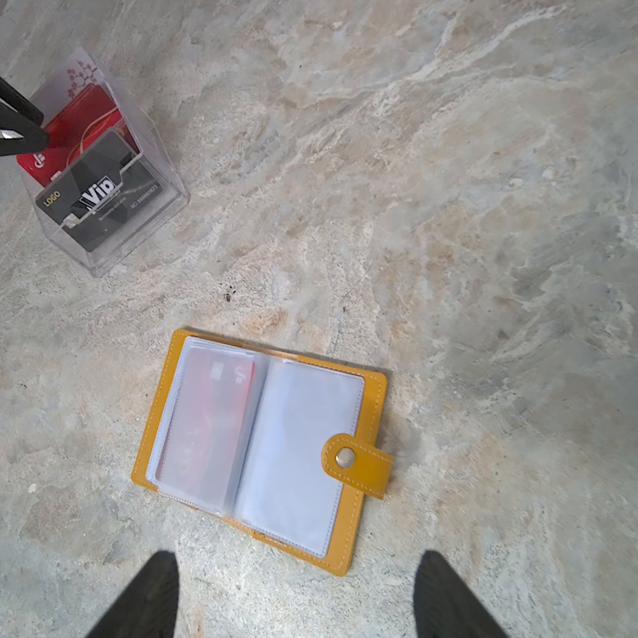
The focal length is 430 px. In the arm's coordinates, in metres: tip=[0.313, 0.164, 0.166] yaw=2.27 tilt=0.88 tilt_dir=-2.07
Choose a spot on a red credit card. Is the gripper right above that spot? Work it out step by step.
Red credit card: at (201, 449)
Where the gripper would land: (400, 525)
Error right in the picture: about -0.119 m
Error up in the picture: about 0.040 m
Picture right, in the arm's axes = (cos(yaw), sin(yaw)) = (cos(2.27), sin(2.27)) = (-0.644, 0.765)
Picture up, in the arm's axes = (-sin(yaw), cos(yaw)) = (-0.765, -0.644)
Move = error right * picture right + error up * picture up = -0.119 * (-0.644, 0.765) + 0.040 * (-0.765, -0.644) = (0.046, -0.117) m
New position = tip + move = (0.313, 0.164) + (0.046, -0.117) = (0.359, 0.047) m
Length of the move = sqrt(0.046^2 + (-0.117)^2) = 0.126 m
Lined up (within 0.02 m)? 0.126 >= 0.02, so no
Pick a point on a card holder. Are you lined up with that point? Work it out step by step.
Card holder: at (260, 433)
Where the gripper would land: (400, 525)
Error right in the picture: about -0.080 m
Error up in the picture: about 0.048 m
Picture right, in the arm's axes = (cos(yaw), sin(yaw)) = (cos(2.27), sin(2.27)) = (-0.644, 0.765)
Picture up, in the arm's axes = (-sin(yaw), cos(yaw)) = (-0.765, -0.644)
Move = error right * picture right + error up * picture up = -0.080 * (-0.644, 0.765) + 0.048 * (-0.765, -0.644) = (0.015, -0.092) m
New position = tip + move = (0.313, 0.164) + (0.015, -0.092) = (0.328, 0.072) m
Length of the move = sqrt(0.015^2 + (-0.092)^2) = 0.093 m
Lined up (within 0.02 m)? 0.093 >= 0.02, so no
